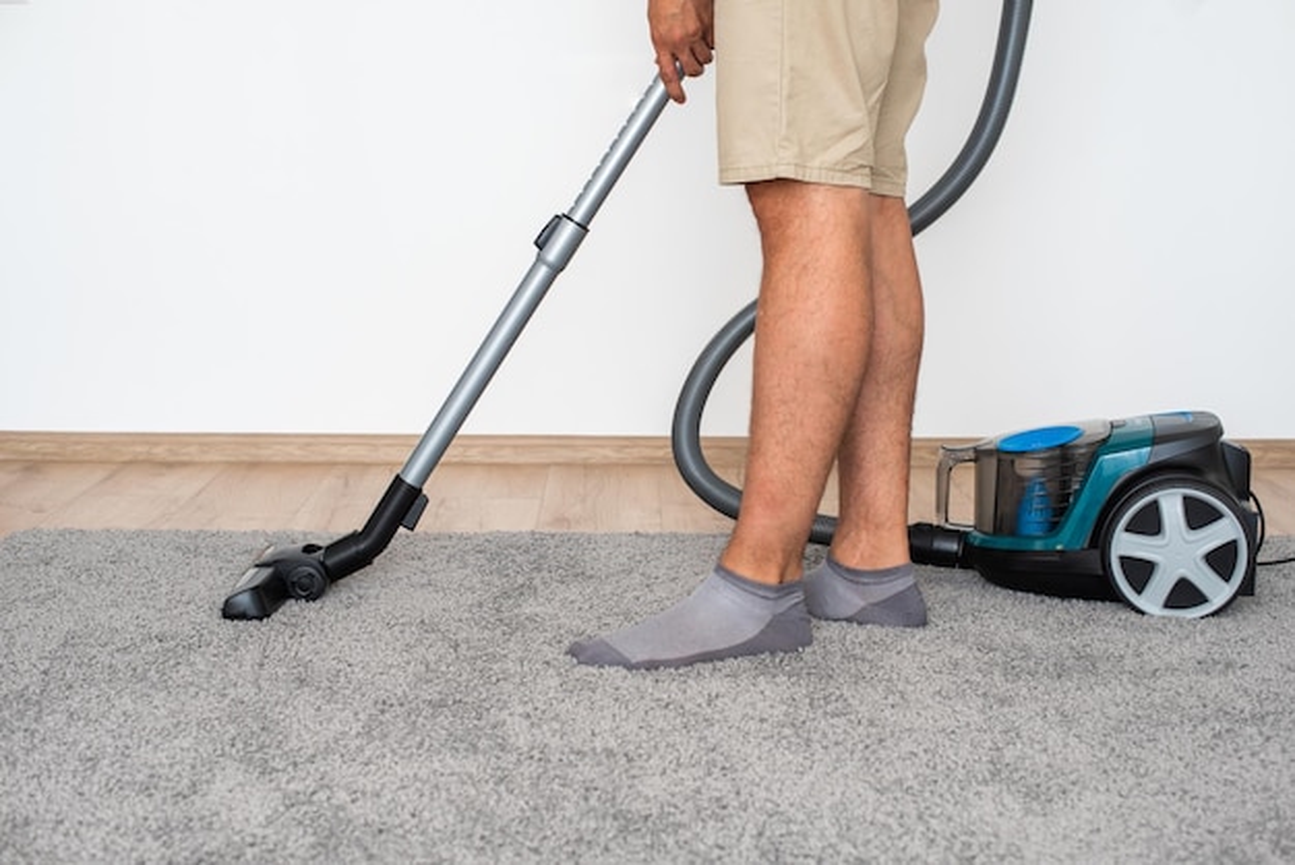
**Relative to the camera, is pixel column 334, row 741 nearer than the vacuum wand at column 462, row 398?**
yes

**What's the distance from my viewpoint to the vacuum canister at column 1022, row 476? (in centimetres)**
around 252.8 cm

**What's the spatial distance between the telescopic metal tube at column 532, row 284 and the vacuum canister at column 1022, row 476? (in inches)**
around 24.2 in

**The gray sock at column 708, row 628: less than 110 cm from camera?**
no

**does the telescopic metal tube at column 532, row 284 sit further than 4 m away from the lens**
no

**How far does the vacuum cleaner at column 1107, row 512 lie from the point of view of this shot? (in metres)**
around 2.472 m

